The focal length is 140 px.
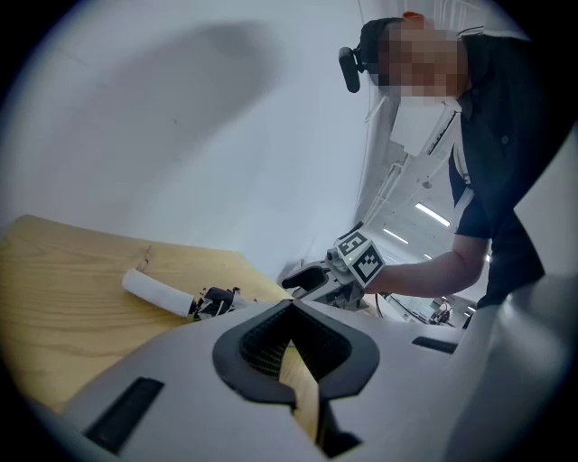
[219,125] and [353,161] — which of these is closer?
[219,125]

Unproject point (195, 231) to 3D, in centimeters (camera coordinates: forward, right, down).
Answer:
(33.3, -25.7, -0.1)

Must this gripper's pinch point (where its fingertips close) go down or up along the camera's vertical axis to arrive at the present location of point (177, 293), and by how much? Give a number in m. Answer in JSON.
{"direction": "down", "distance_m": 0.032}

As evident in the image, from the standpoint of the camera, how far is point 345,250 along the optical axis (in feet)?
0.79

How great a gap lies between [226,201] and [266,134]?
23.2 cm

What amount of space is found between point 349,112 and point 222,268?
1047 millimetres

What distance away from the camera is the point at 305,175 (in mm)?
640

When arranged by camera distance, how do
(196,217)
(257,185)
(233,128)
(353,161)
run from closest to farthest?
(233,128), (196,217), (257,185), (353,161)

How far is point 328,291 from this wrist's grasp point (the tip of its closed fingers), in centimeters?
12.9

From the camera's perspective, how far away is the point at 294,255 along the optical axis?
1.15m

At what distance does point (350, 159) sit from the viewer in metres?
1.09

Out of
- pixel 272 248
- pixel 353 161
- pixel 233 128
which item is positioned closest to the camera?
pixel 233 128

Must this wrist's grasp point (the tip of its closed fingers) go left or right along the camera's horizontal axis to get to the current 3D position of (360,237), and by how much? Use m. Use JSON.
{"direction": "right", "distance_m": 0.124}

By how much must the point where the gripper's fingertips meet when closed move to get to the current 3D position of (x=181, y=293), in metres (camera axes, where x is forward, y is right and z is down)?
(0.041, -0.156, 0.032)

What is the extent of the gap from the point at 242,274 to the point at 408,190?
5050 millimetres

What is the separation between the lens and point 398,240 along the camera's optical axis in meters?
5.44

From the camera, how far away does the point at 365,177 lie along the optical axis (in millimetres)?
2273

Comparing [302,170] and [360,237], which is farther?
[302,170]

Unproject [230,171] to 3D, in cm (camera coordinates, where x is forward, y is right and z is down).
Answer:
(33.2, -15.6, -16.1)

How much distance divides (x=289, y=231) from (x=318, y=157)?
0.45 m

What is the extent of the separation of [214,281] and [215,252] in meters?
0.15

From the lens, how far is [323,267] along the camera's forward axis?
28.1 cm

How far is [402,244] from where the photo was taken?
5.45 metres

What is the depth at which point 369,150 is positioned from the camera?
1573 mm

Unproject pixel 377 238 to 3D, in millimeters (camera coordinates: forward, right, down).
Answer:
(6046, 4376, 331)

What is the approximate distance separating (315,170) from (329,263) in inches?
22.94

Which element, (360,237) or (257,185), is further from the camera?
(257,185)
